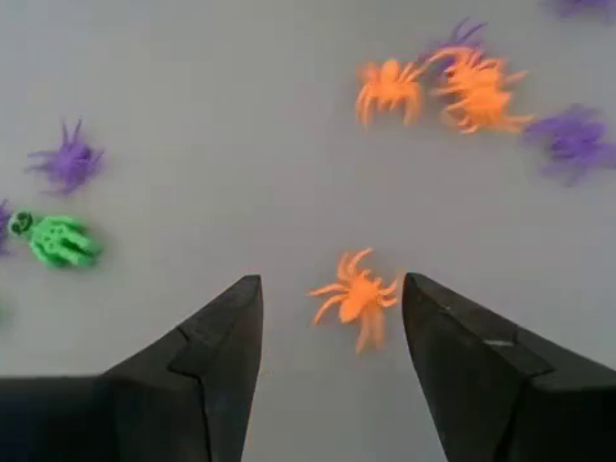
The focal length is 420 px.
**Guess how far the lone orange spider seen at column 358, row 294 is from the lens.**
5.6 inches.

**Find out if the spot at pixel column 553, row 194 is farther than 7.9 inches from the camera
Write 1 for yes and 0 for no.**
0

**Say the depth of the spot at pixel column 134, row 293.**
5.9 inches.

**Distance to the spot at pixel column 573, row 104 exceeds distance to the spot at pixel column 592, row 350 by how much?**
0.9 inches.

